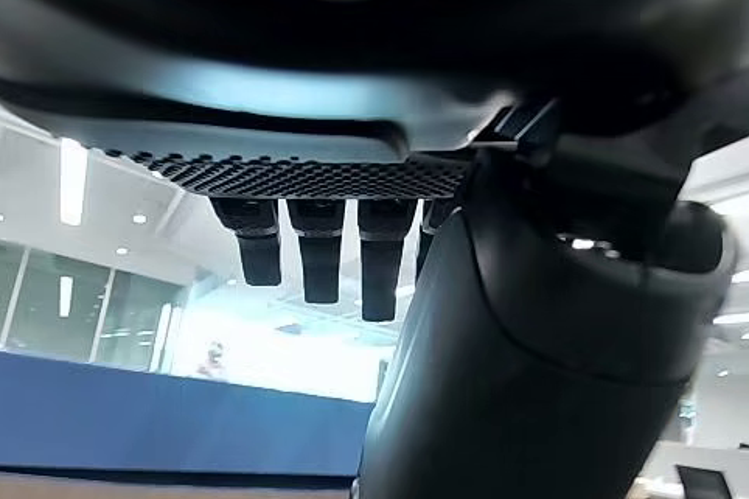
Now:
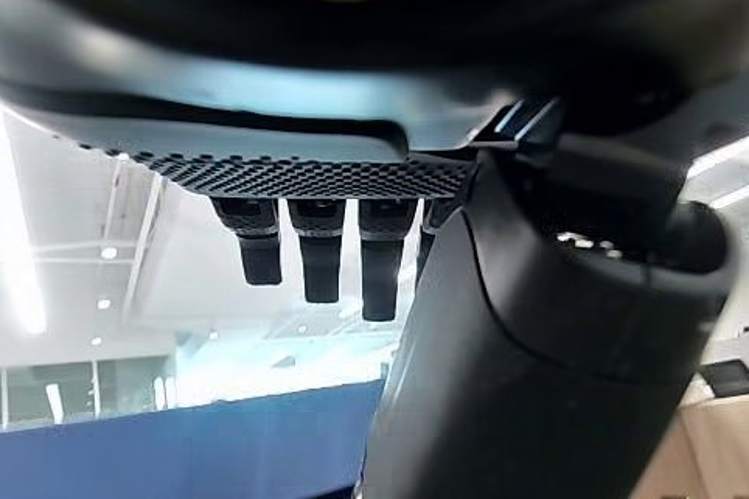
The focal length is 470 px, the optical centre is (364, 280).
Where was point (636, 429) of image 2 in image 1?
on the gripper
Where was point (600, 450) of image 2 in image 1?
on the gripper
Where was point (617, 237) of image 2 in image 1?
on the gripper
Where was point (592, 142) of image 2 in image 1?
on the gripper
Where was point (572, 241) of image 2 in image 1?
on the gripper
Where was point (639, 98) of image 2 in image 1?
on the gripper
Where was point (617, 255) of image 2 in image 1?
on the gripper
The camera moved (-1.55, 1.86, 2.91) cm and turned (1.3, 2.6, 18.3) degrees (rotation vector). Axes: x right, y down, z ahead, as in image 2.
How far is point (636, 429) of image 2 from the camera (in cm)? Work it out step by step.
Same point in image 1: it moves with the camera, so can't triangulate
Estimated depth ≈ 6.3 cm
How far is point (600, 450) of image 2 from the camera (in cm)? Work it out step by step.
Same point in image 1: it moves with the camera, so can't triangulate
Estimated depth ≈ 6.4 cm
